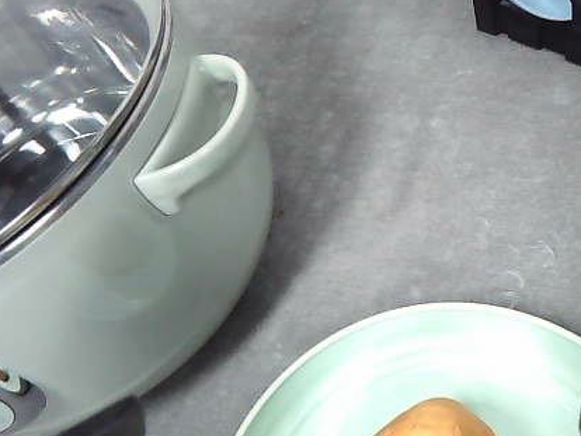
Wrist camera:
| pixel (369,114) distance from viewpoint (inches) | 16.3 |
| pixel (315,306) distance from viewpoint (inches) | 13.5 |
| further back: pixel (214,75) or pixel (306,206) | pixel (306,206) |
| camera depth of pixel (453,37) (inches) | 16.8 |
